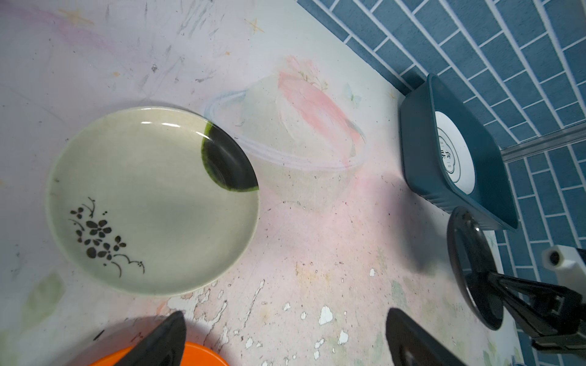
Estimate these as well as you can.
1. Align with the cream plate at (151, 199): left or right?
left
2. What distance along the pointing axis separates the jaws from the cream plate at (151, 199), in inches?
4.0 in
